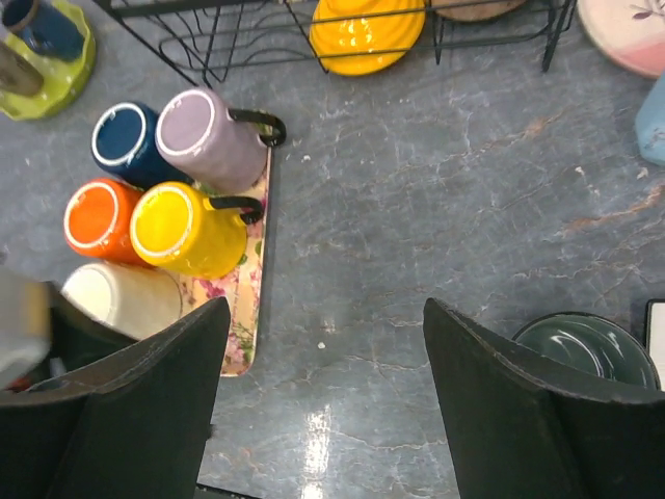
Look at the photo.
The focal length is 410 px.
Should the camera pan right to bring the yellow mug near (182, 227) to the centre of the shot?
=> no
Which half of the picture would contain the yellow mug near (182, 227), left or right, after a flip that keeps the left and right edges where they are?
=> left
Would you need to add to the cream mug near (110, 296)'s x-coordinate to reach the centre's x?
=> yes
